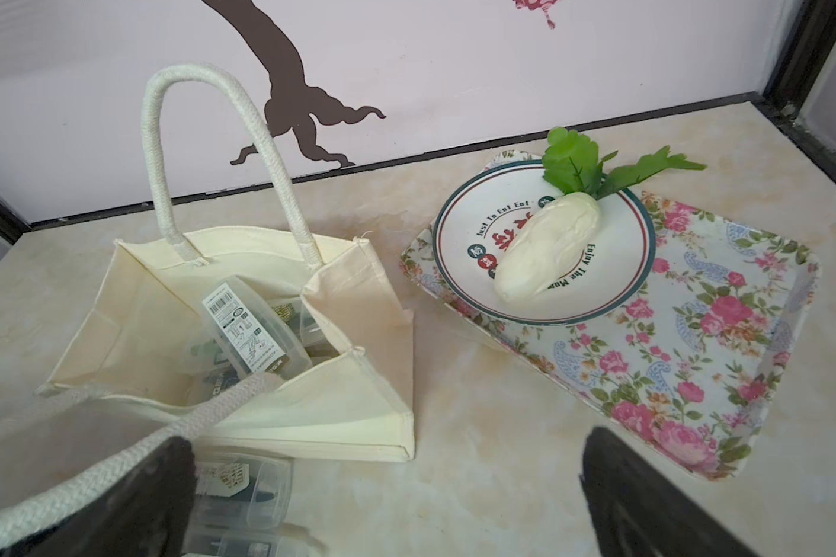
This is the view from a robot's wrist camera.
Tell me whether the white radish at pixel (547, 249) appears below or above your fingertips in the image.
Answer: Above.
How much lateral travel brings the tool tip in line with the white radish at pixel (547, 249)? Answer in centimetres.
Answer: 13.4 centimetres right.
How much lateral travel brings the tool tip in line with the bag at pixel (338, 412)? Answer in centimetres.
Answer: 3.9 centimetres left.
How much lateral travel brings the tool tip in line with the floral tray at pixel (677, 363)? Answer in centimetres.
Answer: 22.1 centimetres right.
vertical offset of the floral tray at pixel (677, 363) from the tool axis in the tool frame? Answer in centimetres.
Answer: 13.5 centimetres down.
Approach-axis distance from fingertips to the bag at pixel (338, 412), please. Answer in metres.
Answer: 0.141 metres.
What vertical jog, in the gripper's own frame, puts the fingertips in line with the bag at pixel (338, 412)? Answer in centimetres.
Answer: 15.2 centimetres down.
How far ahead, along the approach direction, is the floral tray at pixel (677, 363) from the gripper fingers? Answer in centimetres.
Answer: 17.1 centimetres.
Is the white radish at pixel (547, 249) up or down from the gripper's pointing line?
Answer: Down.
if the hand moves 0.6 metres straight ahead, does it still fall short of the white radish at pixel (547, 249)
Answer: No.
